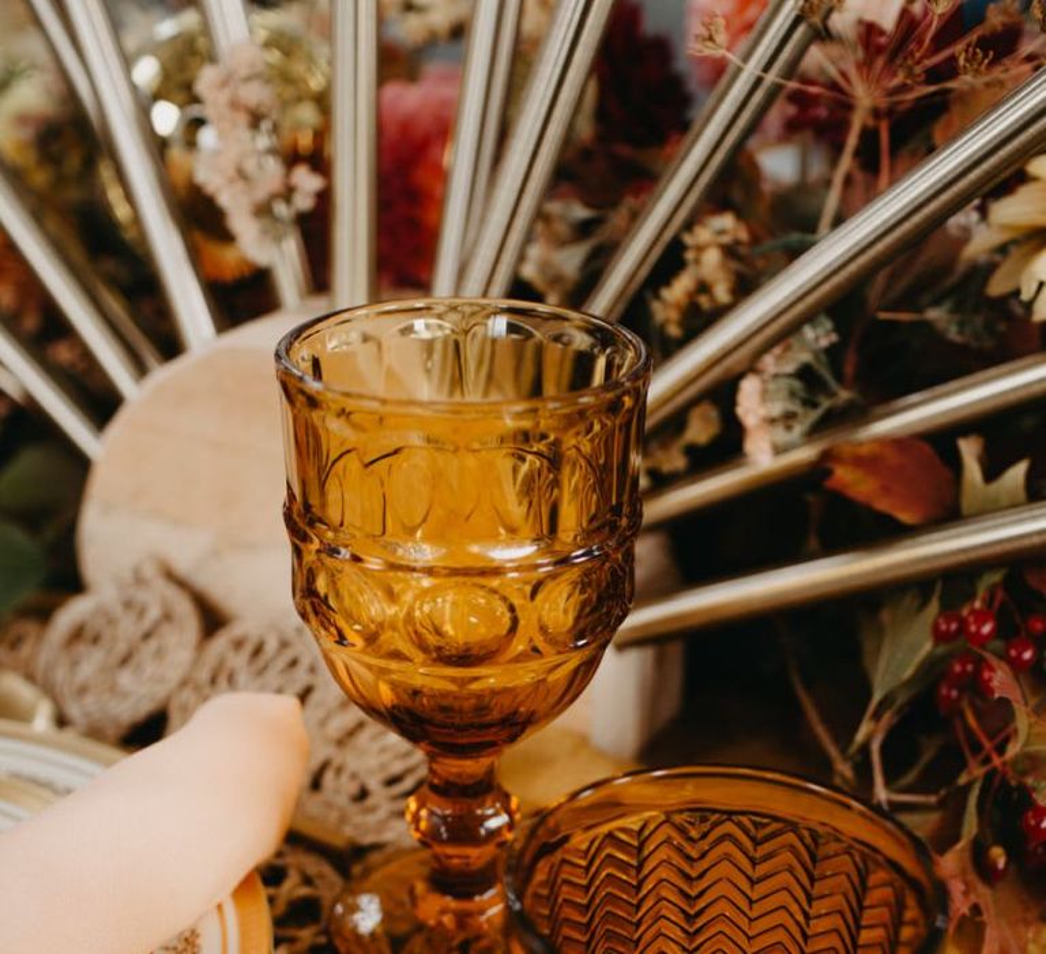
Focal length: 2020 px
1. Compute the real length of the glass rim located at (469, 402). A rough figure will do.
9 centimetres
2. I'm curious how wide the amber glass goblet located at (456, 562) is. A rough figure will do.
8 centimetres
3. How far off is the wooden round disc from whoever took this picture? A rough figure will do.
63 centimetres
